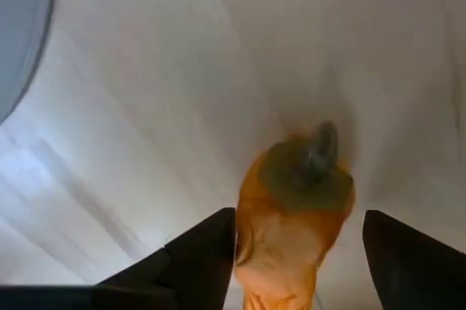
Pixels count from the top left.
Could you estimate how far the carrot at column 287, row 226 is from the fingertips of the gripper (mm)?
21
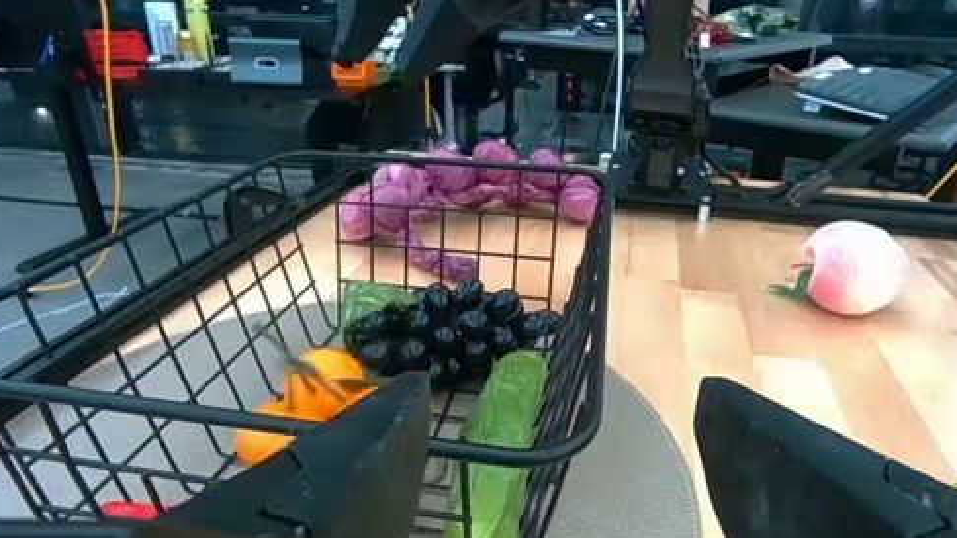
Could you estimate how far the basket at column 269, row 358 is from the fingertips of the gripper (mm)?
386
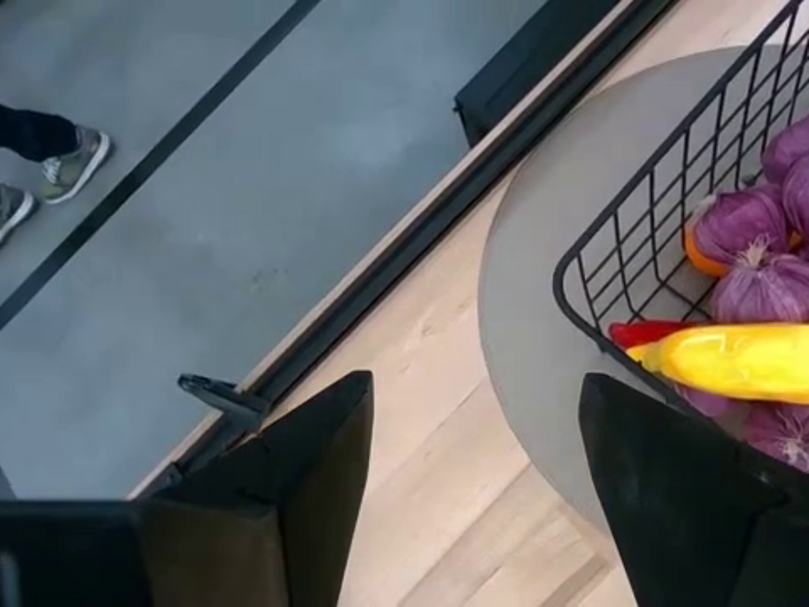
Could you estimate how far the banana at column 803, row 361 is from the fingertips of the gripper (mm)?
187
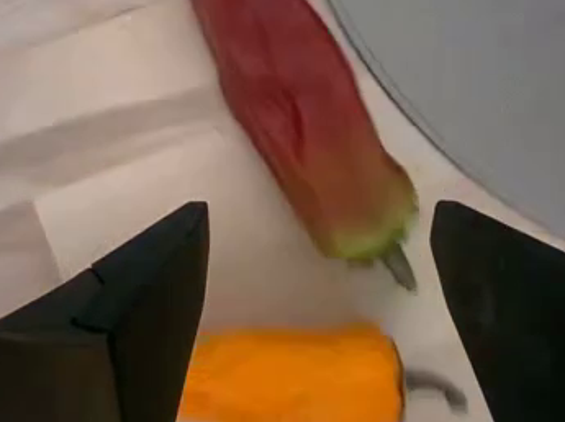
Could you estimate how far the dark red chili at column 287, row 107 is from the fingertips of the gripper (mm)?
47
